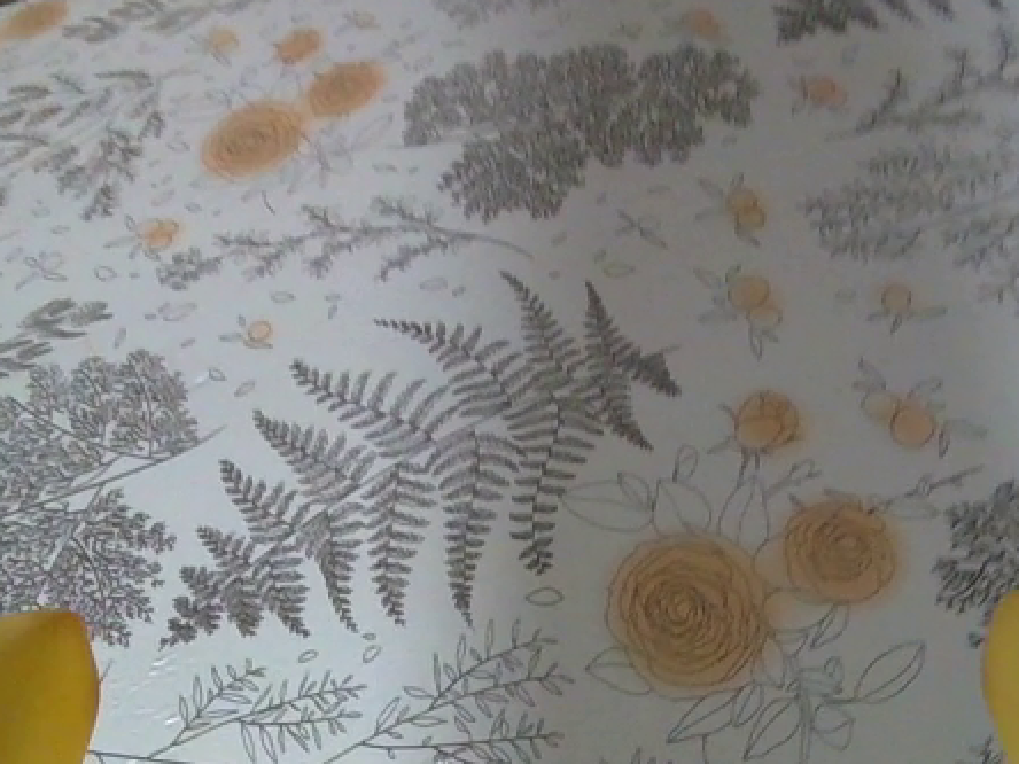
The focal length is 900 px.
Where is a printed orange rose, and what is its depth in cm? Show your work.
Location: (687, 595)
Edges: (689, 535), (689, 694)
Size in pixels = 694 − 535 = 159 px
True size ≈ 3.9 cm
Depth = focal length × true size ÷ size in pixels = 900 × 3.9 ÷ 159 = 22.1 cm
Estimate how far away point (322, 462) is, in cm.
26.2
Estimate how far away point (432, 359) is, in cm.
27.8
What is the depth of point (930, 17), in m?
0.334
